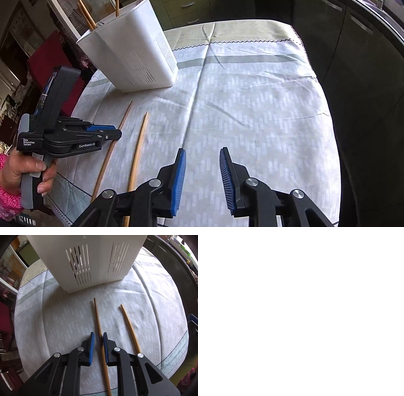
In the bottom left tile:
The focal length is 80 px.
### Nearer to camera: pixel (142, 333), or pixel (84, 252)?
pixel (84, 252)

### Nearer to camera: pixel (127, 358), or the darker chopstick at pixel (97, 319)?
pixel (127, 358)

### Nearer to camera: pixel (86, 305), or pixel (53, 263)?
pixel (53, 263)

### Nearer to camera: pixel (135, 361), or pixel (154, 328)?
pixel (135, 361)

